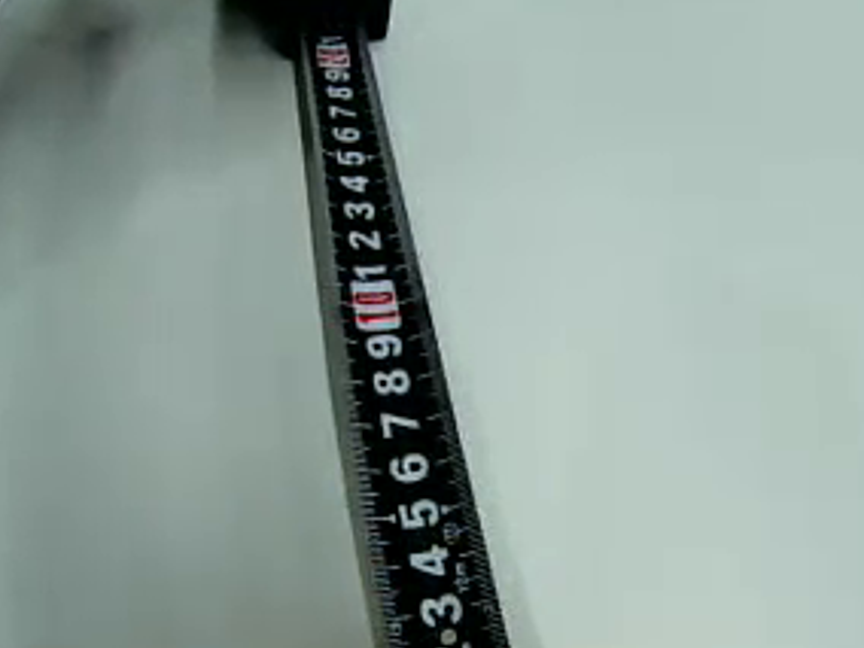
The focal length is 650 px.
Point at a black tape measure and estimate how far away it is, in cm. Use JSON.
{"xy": [418, 527], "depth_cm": 12.1}
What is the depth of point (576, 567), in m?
0.14
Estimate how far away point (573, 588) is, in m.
0.14
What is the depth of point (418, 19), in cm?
20.1
